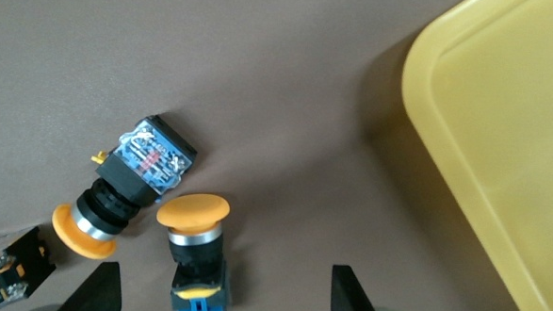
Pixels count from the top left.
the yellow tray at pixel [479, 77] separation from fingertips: 17.8 centimeters
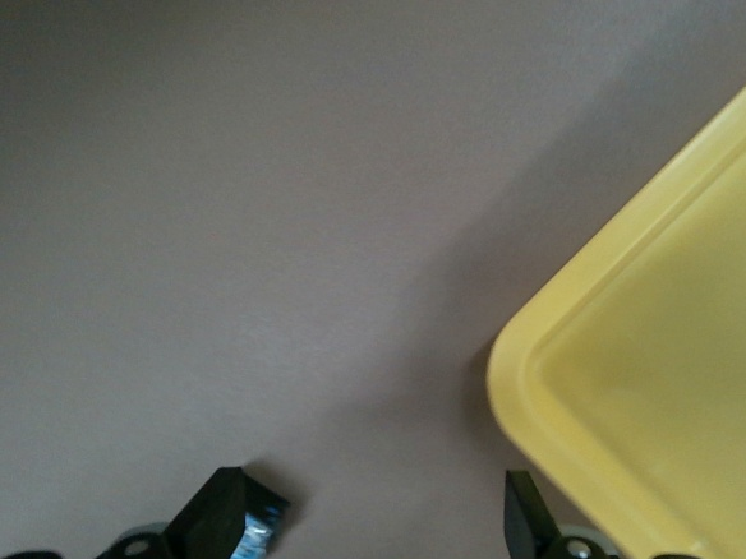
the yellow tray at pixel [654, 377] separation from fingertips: 14.0 centimeters
